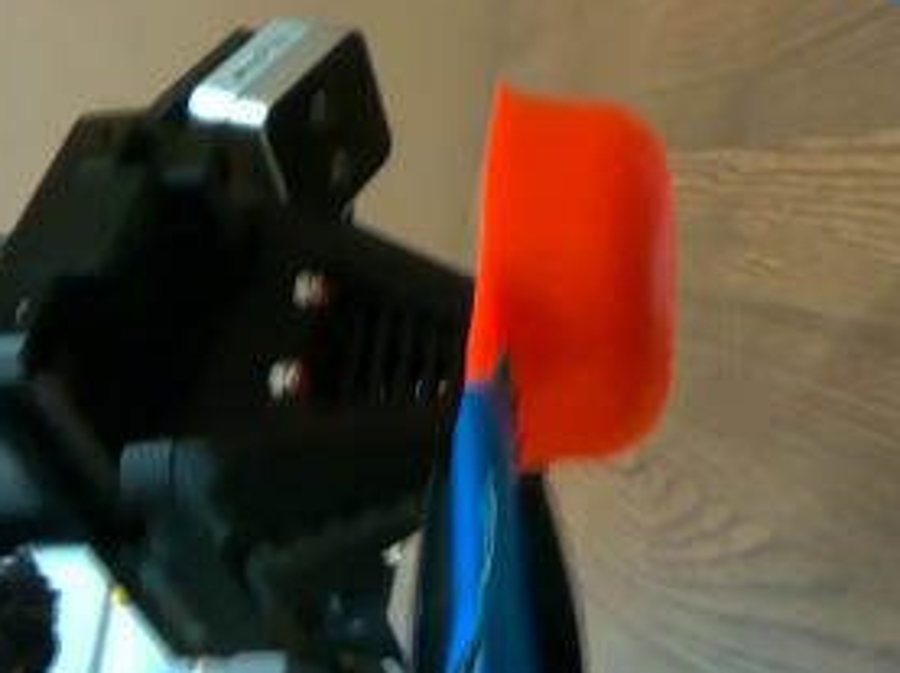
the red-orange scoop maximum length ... 5 cm
